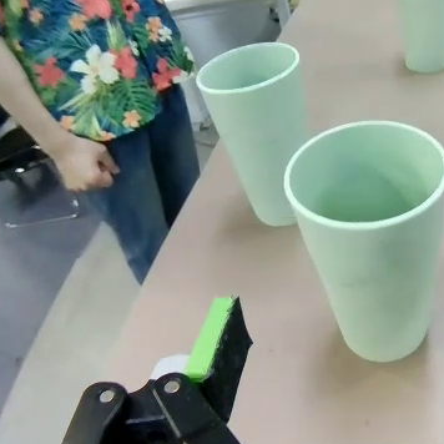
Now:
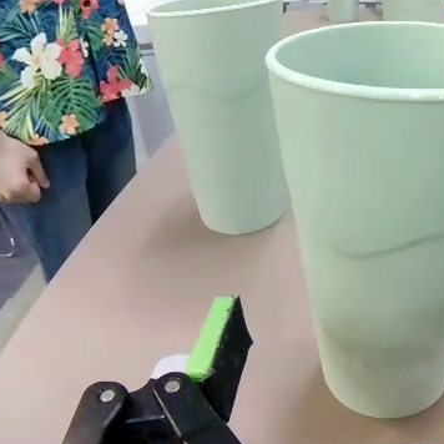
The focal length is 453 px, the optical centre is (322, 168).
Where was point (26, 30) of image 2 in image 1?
[80, 44]
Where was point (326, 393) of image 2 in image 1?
[346, 348]
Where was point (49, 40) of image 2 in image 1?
[102, 50]
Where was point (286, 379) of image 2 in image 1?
[320, 339]
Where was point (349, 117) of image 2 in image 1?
[331, 233]
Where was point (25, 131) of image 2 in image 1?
[93, 130]
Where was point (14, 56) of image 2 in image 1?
[72, 68]
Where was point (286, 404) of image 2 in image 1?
[320, 357]
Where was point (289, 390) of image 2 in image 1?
[322, 347]
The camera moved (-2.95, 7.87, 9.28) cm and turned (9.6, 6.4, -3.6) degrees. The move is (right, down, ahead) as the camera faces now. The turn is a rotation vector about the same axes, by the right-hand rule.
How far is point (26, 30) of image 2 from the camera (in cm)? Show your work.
Same point in image 1: (80, 44)
Lens distortion: too large to triangulate
Depth by eye ≈ 53.5 cm
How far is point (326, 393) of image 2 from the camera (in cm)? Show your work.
Same point in image 1: (346, 348)
Lens distortion: too large to triangulate
Depth by eye ≈ 20.9 cm
